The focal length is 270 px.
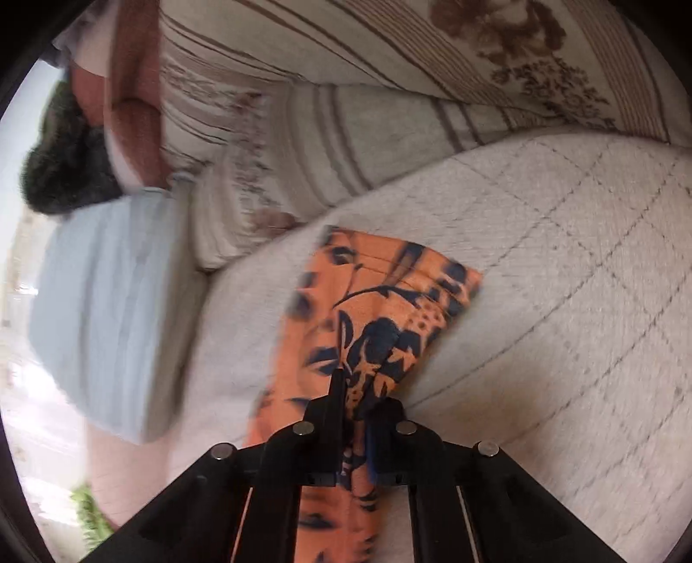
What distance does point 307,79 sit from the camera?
7.11 inches

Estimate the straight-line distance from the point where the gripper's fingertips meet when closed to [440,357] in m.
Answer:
0.048

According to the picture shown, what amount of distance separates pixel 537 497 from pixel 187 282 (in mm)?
408

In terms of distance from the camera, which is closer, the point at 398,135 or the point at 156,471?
the point at 398,135

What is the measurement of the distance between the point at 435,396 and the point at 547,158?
171mm

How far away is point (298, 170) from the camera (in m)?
0.221

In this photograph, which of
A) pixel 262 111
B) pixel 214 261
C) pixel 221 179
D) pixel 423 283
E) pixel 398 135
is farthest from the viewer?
pixel 214 261

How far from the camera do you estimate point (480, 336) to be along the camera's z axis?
0.128 metres

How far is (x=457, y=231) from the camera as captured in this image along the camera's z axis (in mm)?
153

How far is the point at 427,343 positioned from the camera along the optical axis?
135mm

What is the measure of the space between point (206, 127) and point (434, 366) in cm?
40.8

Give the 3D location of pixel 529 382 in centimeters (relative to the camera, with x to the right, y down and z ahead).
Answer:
(8.5, 3.7, 10.4)

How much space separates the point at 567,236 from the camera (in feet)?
0.350

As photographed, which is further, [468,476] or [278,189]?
[278,189]

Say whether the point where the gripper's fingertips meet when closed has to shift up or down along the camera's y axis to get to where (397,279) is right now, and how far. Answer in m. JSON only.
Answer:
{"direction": "up", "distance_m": 0.051}

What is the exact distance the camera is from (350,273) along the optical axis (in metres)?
0.182

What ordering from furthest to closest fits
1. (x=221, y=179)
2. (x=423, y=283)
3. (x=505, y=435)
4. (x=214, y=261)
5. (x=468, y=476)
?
(x=214, y=261) > (x=221, y=179) > (x=423, y=283) > (x=505, y=435) > (x=468, y=476)

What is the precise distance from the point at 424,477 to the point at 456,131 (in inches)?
8.40

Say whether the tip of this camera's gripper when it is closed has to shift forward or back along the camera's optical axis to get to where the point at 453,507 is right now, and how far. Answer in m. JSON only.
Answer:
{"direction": "back", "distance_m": 0.081}

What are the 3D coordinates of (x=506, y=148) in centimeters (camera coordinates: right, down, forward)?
(11.1, -11.3, 14.5)

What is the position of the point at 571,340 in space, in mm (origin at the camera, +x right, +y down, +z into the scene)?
(105, 17, 95)

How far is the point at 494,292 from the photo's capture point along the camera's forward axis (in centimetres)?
12.9

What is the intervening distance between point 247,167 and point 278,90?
0.096 meters

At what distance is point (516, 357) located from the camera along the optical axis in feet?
0.368

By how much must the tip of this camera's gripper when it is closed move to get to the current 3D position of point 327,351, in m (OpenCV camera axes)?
(-0.018, -0.006, 0.045)

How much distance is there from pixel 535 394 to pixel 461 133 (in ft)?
0.601

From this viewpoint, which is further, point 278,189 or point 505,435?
point 278,189
